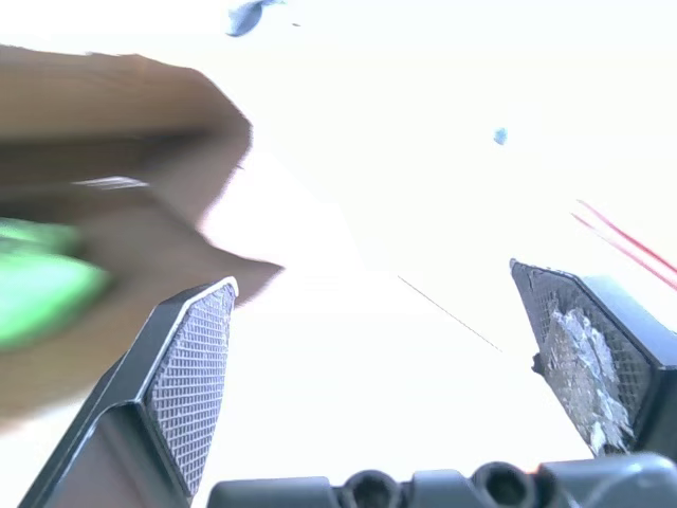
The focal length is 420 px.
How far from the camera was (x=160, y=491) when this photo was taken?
6.4 cm

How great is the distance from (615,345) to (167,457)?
7.3 centimetres

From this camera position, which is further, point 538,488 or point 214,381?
point 214,381

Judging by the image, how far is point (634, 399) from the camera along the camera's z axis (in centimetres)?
6.3

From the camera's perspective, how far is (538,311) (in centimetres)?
9.0

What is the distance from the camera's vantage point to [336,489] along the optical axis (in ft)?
0.20

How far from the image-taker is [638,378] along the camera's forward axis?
6.2 cm

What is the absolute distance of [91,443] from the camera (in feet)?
0.18

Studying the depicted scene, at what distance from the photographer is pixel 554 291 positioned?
8.3 centimetres

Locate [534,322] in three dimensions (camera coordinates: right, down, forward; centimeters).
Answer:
(4.5, 1.5, 9.2)

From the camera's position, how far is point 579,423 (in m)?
0.08

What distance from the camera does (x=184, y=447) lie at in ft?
0.23

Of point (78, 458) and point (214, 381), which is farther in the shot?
point (214, 381)

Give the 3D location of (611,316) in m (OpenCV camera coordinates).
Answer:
(0.045, 0.010, 0.067)

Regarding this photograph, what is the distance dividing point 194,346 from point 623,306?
75mm

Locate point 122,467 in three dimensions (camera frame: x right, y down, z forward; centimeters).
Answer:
(-3.0, 3.1, 5.9)

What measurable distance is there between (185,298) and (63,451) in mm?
34

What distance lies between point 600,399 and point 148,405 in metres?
0.07

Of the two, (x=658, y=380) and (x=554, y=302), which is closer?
(x=658, y=380)
